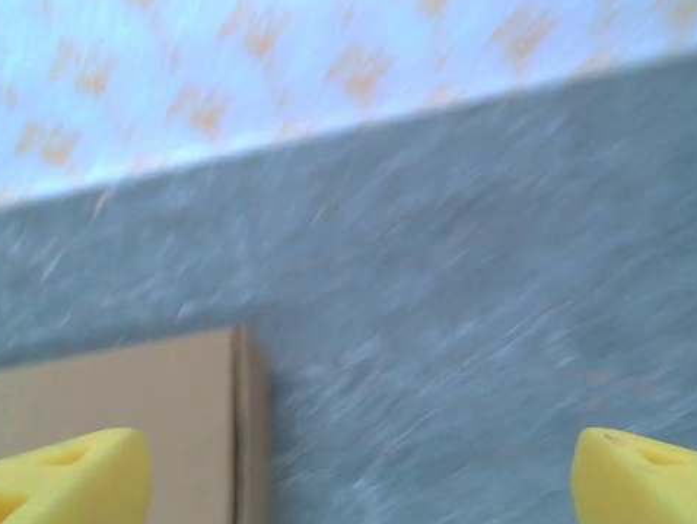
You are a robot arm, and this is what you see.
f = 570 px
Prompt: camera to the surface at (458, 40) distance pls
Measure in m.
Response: 0.472

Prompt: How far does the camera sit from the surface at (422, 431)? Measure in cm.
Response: 34.1

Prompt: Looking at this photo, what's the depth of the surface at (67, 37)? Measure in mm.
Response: 431

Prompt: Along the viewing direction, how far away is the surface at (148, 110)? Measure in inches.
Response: 19.4

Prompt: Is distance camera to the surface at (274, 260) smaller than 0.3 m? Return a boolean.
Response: false

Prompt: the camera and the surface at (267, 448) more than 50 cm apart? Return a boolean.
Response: false

